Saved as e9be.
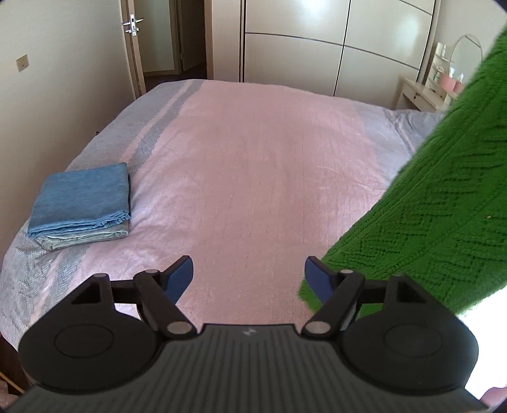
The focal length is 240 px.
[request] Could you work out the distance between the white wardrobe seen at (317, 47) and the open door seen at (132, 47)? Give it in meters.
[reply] 1.51
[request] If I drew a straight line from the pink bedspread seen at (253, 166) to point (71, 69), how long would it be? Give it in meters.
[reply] 1.69
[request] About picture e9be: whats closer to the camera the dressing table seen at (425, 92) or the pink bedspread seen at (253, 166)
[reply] pink bedspread
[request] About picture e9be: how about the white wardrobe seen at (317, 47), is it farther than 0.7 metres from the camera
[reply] Yep
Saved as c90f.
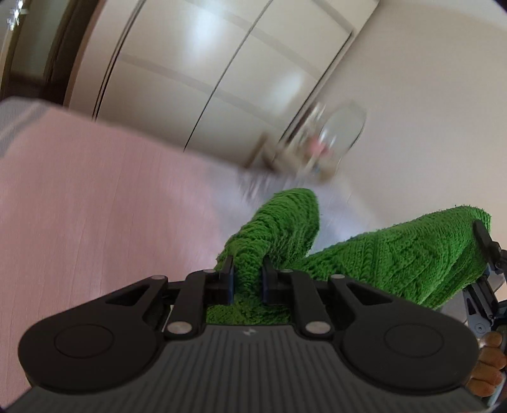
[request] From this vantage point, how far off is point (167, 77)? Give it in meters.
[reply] 1.62
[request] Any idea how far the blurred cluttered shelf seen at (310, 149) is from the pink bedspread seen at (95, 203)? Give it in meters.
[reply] 1.77
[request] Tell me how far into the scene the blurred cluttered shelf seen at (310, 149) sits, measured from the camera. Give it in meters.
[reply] 1.98
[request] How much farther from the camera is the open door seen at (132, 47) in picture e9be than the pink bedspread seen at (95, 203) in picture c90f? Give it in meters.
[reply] 0.71
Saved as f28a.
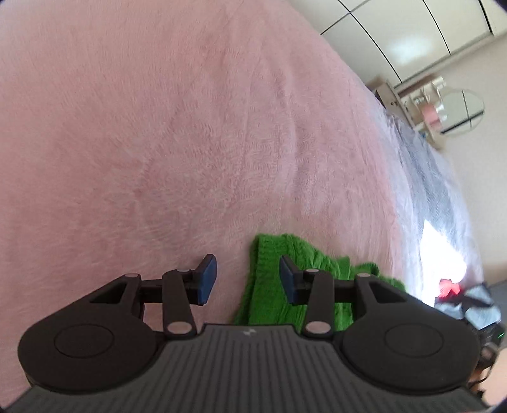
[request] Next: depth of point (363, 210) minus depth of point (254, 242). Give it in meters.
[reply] 0.15
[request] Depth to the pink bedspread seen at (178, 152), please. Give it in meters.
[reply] 0.16
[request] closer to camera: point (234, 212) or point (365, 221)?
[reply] point (234, 212)
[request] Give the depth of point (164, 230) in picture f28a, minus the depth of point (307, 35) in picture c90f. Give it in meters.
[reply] -1.54
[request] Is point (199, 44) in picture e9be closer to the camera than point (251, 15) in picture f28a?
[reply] Nope
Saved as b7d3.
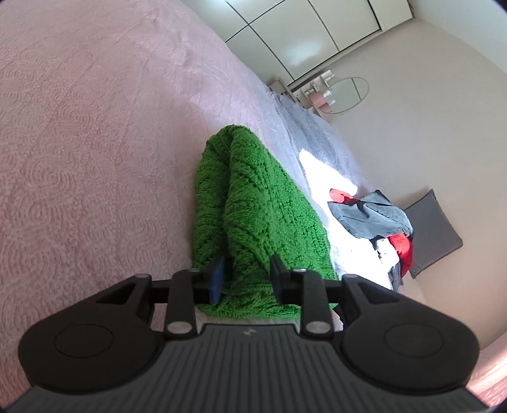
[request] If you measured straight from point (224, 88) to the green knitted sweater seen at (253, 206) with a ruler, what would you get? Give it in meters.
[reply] 0.53
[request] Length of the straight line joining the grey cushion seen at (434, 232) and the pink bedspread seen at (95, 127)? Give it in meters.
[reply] 1.53
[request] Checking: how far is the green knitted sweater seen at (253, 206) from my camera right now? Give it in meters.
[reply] 0.18
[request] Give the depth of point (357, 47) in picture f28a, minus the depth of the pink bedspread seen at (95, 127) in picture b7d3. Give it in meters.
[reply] 1.29
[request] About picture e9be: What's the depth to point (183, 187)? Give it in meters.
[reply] 0.68
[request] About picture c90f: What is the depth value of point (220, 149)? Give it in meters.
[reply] 2.19
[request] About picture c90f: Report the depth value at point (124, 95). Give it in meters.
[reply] 1.57
